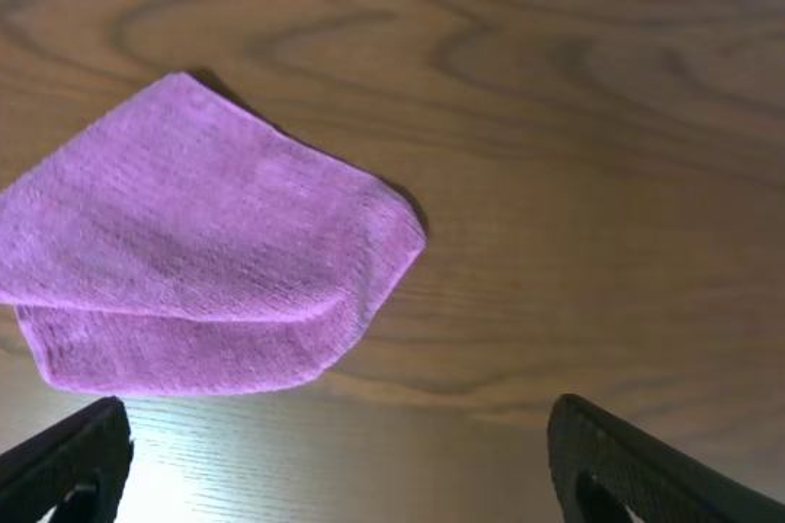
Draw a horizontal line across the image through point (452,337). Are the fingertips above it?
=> no
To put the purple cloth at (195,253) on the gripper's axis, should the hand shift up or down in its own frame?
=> down
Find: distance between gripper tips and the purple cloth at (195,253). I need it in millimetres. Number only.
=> 267
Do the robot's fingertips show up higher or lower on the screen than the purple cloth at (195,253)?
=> lower
